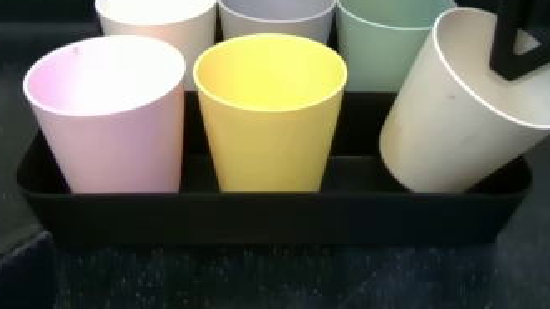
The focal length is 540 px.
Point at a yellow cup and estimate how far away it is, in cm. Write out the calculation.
Position in the image: (271, 77)
Endpoints: (270, 34), (270, 190)
Size in pixels = 190 − 34 = 156 px
Physical size ≈ 8.3 cm
Distance = focal length × physical size / size in pixels = 540 × 8.3 / 156 = 28.7 cm
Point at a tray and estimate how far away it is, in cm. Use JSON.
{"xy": [364, 211], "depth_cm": 26.3}
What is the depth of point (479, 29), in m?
0.28
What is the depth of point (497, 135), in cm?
24.3
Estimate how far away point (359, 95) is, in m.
0.32
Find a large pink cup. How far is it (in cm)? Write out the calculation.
Position in the image: (105, 85)
Endpoints: (104, 37), (104, 191)
Size in pixels = 191 − 37 = 154 px
Physical size ≈ 7.9 cm
Distance = focal length × physical size / size in pixels = 540 × 7.9 / 154 = 27.7 cm
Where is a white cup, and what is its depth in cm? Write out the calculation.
Position in the image: (467, 120)
Endpoints: (410, 71), (521, 154)
Size in pixels = √((521 − 410)² + (154 − 71)²) = 139 px
Physical size ≈ 6.5 cm
Distance = focal length × physical size / size in pixels = 540 × 6.5 / 139 = 25.3 cm
